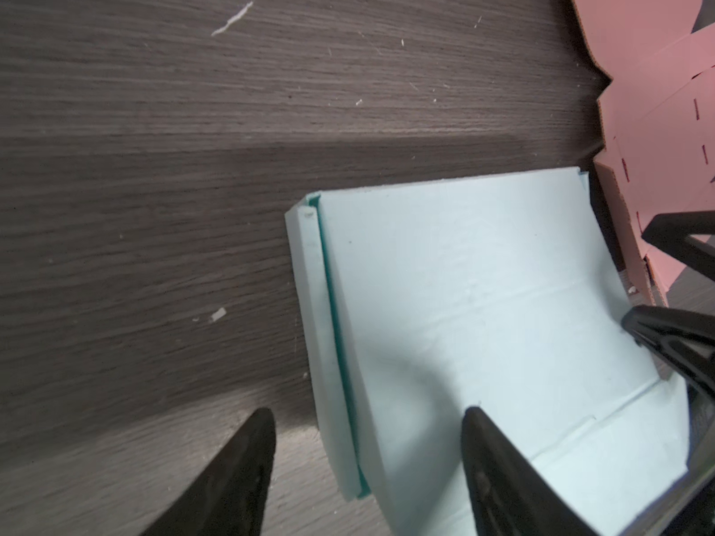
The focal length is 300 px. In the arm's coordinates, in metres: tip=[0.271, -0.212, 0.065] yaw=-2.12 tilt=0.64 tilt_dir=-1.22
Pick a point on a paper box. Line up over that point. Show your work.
Paper box: pixel (481, 287)
Where the gripper would land: (361, 429)
Gap right in the image ≈ 0.050 m
Gap up in the image ≈ 0.040 m
Image right, in the arm's axes = (cos(yaw), sin(yaw)) = (cos(-2.12), sin(-2.12)) = (-0.522, -0.853)
Image up, in the arm's axes = (-sin(yaw), cos(yaw)) = (0.853, -0.522)
Move = gap right * image right + gap up * image up = 0.050 * (-0.522, -0.853) + 0.040 * (0.853, -0.522) = (0.008, -0.064) m
Target = tip + move = (0.271, -0.212) + (0.008, -0.064) = (0.279, -0.276) m
Distance to move = sqrt(0.008^2 + (-0.064)^2) = 0.064 m
Lined up before moving (within 0.02 m)? 0.064 >= 0.02, so no
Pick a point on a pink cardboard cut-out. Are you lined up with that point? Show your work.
Pink cardboard cut-out: pixel (690, 130)
Where the gripper would land: (361, 429)
Gap right in the image ≈ 0.376 m
Gap up in the image ≈ 0.169 m
Image right, in the arm's axes = (cos(yaw), sin(yaw)) = (cos(-2.12), sin(-2.12)) = (-0.522, -0.853)
Image up, in the arm's axes = (-sin(yaw), cos(yaw)) = (0.853, -0.522)
Move = gap right * image right + gap up * image up = 0.376 * (-0.522, -0.853) + 0.169 * (0.853, -0.522) = (-0.052, -0.409) m
Target = tip + move = (0.271, -0.212) + (-0.052, -0.409) = (0.219, -0.621) m
Distance to move = sqrt((-0.052)^2 + (-0.409)^2) = 0.412 m
Lined up (within 0.02 m)? 0.412 >= 0.02, so no
